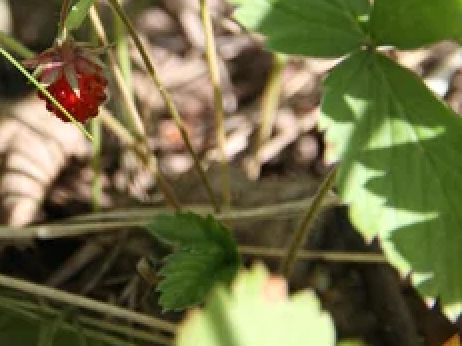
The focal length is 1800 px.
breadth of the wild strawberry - 0.4 in
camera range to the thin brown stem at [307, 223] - 11.4 in
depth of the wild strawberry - 11.3 in
